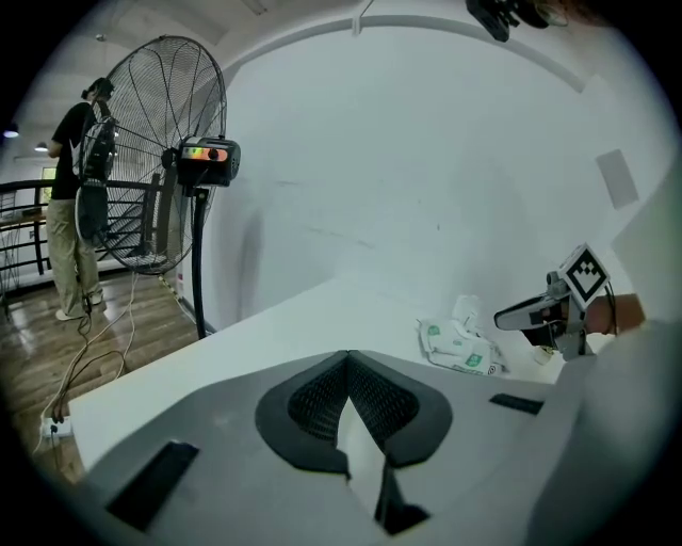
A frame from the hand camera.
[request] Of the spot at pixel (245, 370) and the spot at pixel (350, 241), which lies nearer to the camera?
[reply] the spot at pixel (245, 370)
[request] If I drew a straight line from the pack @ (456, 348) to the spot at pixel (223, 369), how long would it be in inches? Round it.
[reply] 13 in
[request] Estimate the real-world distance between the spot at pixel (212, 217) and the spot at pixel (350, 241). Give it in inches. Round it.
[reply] 32 in
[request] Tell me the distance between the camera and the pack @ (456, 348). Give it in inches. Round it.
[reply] 9 in
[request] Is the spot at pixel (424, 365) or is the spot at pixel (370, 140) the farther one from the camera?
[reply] the spot at pixel (370, 140)
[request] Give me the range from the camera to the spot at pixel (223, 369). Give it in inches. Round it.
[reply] 5 in
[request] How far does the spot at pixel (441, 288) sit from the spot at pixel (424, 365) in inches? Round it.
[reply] 12 in
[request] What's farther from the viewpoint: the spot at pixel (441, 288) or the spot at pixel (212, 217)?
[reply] the spot at pixel (212, 217)
